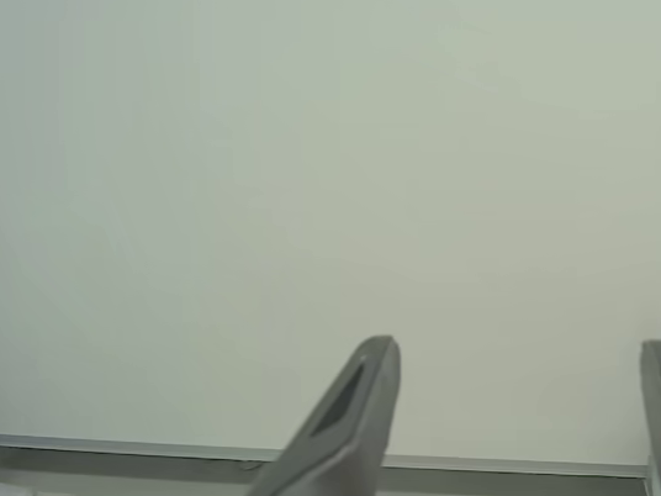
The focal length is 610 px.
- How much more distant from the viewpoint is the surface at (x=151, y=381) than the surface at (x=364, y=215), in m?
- 0.165 metres
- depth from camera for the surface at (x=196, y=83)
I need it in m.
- 0.704 metres
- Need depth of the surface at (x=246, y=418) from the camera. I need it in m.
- 0.834 metres
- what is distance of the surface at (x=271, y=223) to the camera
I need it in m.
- 0.730 metres
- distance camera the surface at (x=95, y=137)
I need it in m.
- 0.761 metres
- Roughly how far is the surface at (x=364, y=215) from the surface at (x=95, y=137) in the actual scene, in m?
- 0.306 metres
